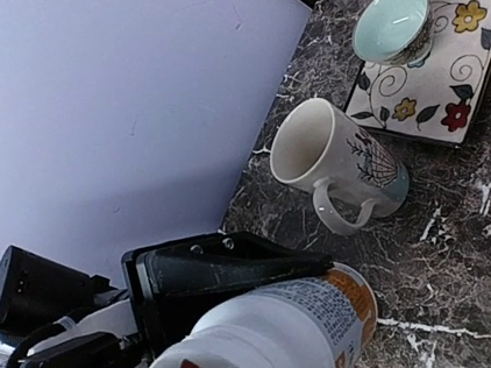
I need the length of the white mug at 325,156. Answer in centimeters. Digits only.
15.4

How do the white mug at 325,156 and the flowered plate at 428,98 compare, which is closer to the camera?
white mug

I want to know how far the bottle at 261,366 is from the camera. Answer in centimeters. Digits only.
9.0

